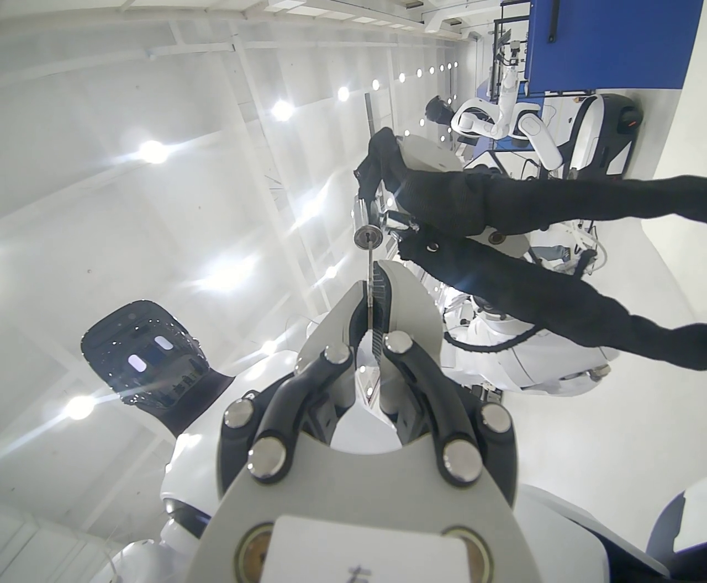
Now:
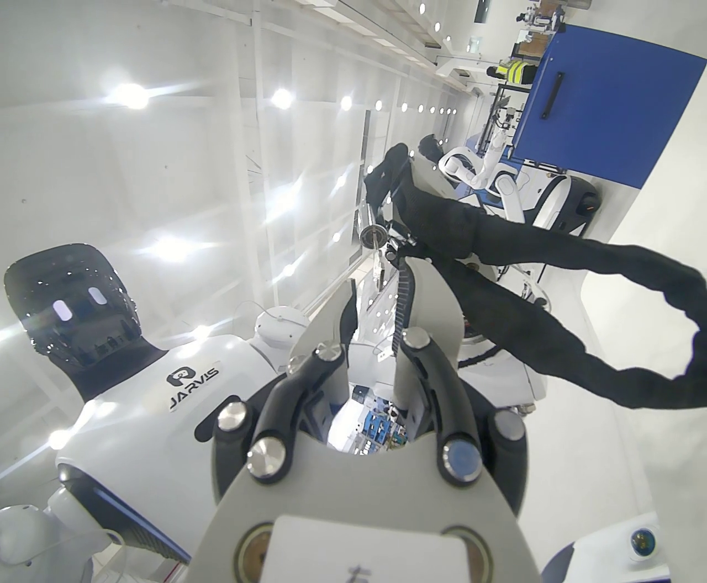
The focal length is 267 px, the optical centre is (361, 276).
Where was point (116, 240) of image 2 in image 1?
[175, 284]
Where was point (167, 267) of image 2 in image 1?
[223, 297]
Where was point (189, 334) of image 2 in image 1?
[258, 352]
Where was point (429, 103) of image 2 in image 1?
[426, 64]
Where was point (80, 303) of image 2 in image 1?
[151, 353]
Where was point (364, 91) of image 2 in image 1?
[357, 76]
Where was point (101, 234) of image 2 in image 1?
[161, 282]
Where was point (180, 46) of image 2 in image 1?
[178, 94]
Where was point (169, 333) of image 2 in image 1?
[241, 355]
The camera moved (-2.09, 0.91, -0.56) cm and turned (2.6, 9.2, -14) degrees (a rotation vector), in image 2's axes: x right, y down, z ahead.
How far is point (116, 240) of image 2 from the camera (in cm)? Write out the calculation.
Same point in image 1: (175, 284)
Lens distortion: too large to triangulate
Depth ≈ 262.4 cm
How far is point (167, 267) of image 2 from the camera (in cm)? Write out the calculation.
Same point in image 1: (223, 297)
Lens distortion: too large to triangulate
Depth ≈ 312.5 cm
